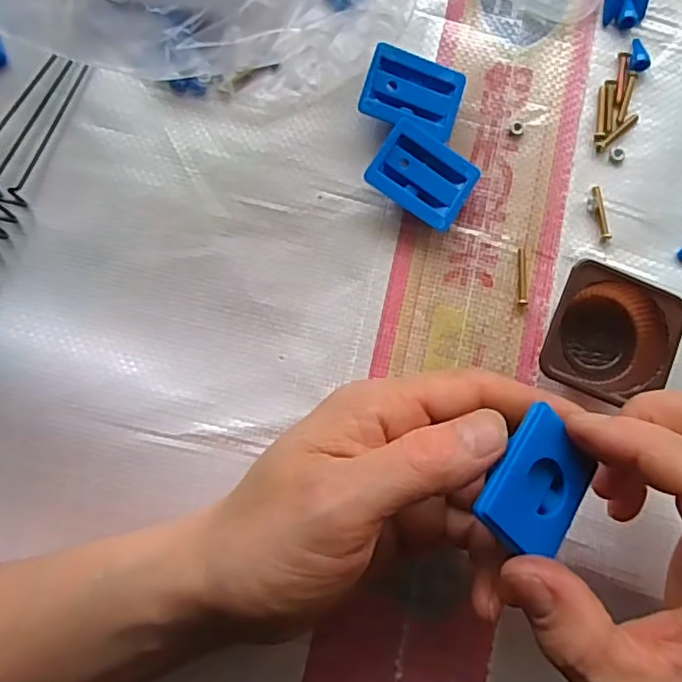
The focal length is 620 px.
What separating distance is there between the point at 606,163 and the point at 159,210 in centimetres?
21.1

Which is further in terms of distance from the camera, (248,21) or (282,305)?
(282,305)

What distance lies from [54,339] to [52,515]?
0.240 feet

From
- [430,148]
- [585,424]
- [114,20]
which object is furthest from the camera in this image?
[430,148]

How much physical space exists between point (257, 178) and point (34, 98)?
0.354ft

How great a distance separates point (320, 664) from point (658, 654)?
13.9 cm

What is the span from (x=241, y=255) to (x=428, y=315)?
0.089m

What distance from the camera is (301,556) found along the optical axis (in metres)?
0.191

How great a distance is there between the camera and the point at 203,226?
0.286 meters

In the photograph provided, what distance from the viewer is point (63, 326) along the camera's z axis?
286 millimetres

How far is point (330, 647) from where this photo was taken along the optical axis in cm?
27.8

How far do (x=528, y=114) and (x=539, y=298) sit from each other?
3.52 inches

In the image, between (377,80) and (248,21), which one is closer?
(248,21)

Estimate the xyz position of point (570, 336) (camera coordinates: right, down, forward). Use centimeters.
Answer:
(10.7, -0.4, 27.4)

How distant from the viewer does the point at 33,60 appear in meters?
0.288

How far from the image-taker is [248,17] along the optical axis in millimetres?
240

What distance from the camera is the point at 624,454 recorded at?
0.188 meters

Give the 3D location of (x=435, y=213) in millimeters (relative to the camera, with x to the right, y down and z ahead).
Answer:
(44, -59, 270)

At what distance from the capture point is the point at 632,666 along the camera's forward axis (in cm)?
18.8

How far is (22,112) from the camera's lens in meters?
0.290

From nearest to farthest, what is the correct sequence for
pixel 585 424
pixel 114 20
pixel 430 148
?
pixel 585 424 → pixel 114 20 → pixel 430 148

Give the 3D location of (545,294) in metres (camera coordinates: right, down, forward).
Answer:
(0.096, -0.023, 0.276)

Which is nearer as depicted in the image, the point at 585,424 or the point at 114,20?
the point at 585,424
